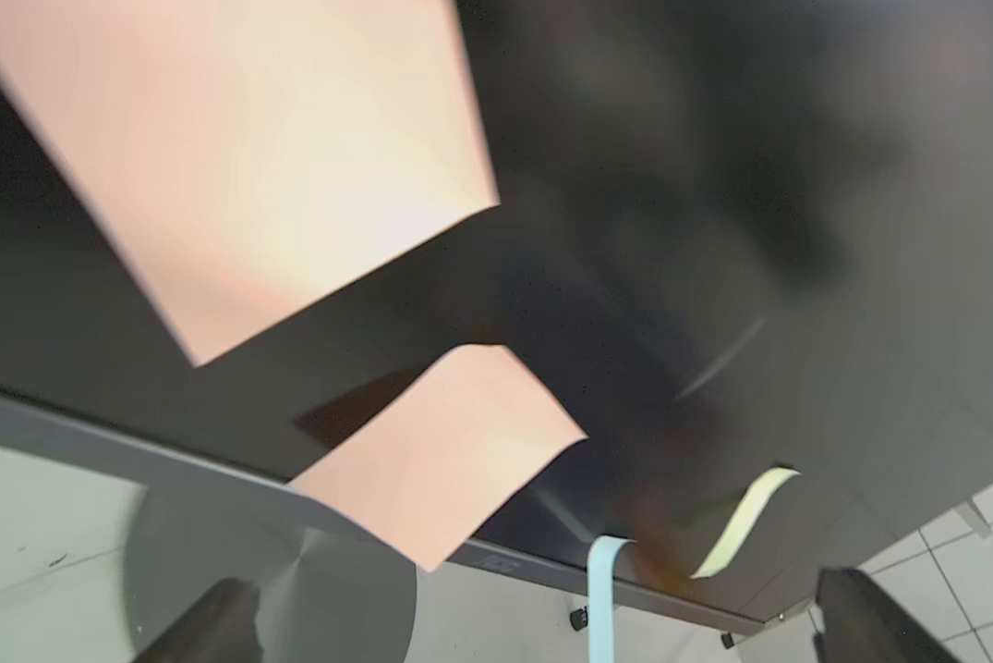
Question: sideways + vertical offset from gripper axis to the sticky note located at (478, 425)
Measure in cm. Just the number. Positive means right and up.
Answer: (-0.9, -6.1)

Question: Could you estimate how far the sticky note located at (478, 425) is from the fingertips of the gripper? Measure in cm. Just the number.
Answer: 11.9

